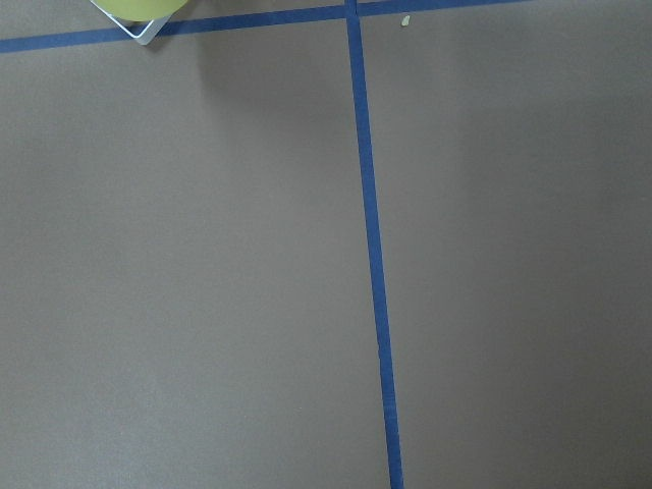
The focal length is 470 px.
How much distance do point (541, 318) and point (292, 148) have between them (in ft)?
0.76

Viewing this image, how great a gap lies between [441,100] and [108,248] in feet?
0.91

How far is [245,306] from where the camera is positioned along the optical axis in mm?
362

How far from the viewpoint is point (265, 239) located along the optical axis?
36.1 centimetres

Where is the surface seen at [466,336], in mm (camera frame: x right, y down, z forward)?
(107, 69, 364)

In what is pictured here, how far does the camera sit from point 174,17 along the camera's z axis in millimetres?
353

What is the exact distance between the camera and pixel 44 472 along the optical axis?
1.201ft

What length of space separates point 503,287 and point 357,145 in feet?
0.51

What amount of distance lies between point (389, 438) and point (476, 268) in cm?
14.7

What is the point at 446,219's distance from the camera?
36.1 cm

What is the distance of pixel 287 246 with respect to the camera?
36.1 cm

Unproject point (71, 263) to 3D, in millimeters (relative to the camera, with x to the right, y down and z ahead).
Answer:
(-194, 12, 360)

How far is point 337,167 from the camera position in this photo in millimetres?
359

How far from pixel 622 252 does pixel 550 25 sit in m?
0.18

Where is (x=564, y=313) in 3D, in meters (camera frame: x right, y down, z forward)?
(0.183, 0.051, 0.364)

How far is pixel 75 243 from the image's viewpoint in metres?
0.36

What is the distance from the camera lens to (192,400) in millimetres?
365

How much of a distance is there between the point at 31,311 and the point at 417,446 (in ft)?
1.03
